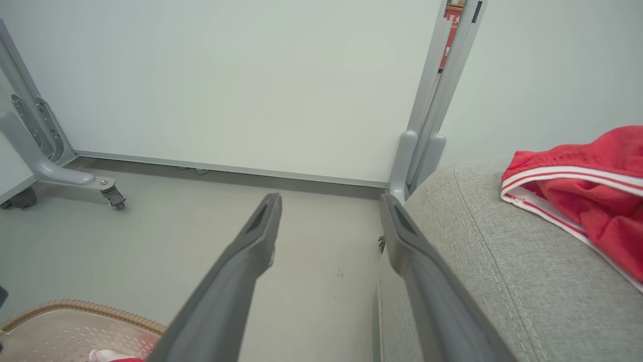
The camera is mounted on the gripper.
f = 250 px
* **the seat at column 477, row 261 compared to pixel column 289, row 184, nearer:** seat at column 477, row 261
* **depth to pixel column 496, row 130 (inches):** 22
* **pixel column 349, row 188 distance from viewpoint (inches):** 30
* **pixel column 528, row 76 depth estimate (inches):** 19
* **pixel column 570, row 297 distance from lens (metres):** 0.15
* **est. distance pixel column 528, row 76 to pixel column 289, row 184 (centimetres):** 63
